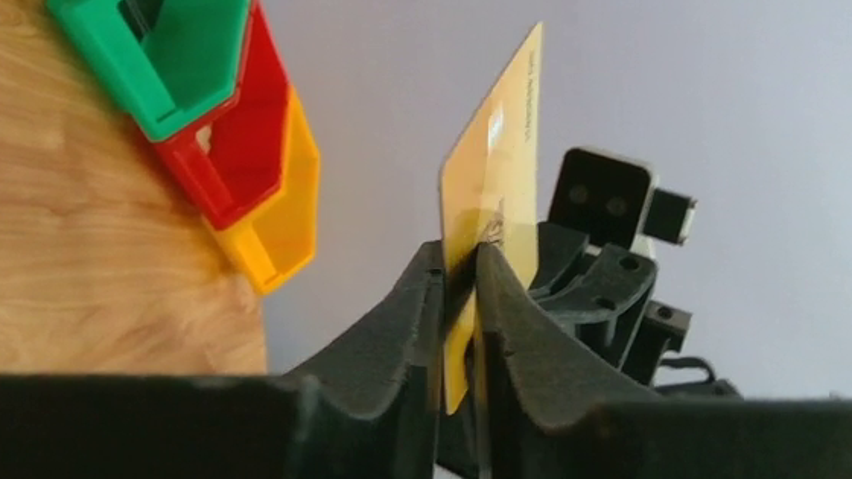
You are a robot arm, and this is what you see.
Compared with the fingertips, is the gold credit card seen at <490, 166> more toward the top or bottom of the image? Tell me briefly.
The gold credit card seen at <490, 166> is closer to the top edge than the fingertips.

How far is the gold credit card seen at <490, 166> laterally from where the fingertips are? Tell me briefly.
About 0.7 cm right, I think.

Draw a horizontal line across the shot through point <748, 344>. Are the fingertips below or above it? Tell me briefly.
The fingertips appear above point <748, 344> in the shot.

